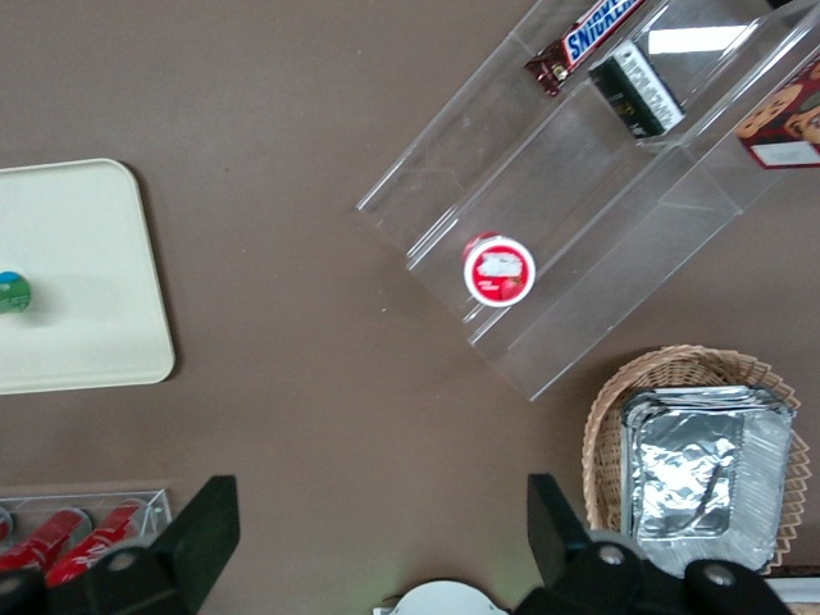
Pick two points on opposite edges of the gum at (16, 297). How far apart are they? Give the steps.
Real size ≈ 4.8 cm
Opposite edges: (16, 273), (16, 313)
Size in the image = 313 - 273 = 40 px
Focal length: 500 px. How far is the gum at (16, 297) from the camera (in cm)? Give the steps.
Distance = focal length * real size / size in the image = 500 * 4.8 / 40 = 60.0 cm
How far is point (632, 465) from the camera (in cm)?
53.0
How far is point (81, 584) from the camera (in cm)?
9.3
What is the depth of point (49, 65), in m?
0.530
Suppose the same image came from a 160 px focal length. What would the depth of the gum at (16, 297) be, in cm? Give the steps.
Distance = focal length * real size / size in the image = 160 * 4.8 / 40 = 19.2 cm
